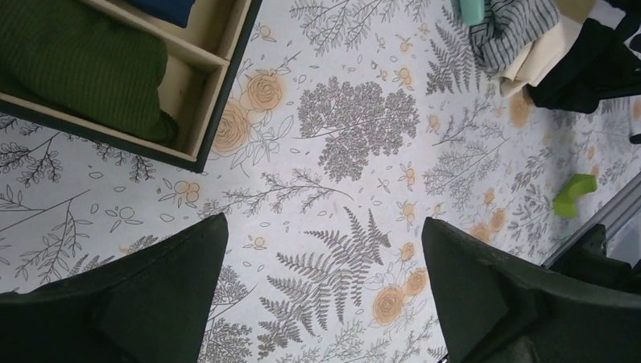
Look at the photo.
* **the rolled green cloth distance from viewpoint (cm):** 15.7
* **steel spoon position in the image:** Steel spoon not found.
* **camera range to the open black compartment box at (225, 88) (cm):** 19.8
